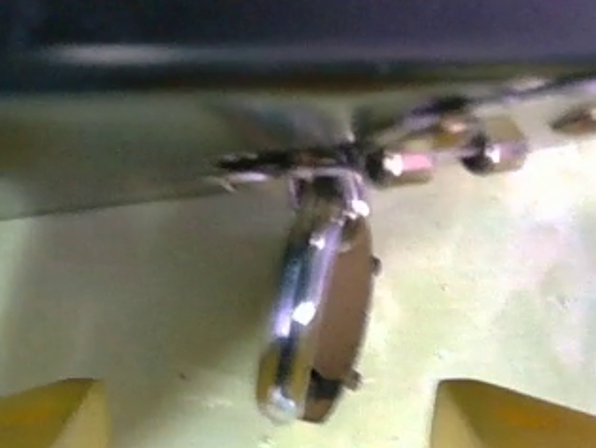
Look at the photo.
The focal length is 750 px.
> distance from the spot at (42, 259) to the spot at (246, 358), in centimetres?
About 3.8 cm.
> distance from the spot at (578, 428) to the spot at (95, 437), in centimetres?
About 5.4 cm.
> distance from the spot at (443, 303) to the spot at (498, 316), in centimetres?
About 1.7 cm.
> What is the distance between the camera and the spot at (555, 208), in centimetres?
About 18.3 cm.
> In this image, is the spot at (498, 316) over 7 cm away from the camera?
yes
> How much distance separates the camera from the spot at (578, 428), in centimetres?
Approximately 8.0 cm.
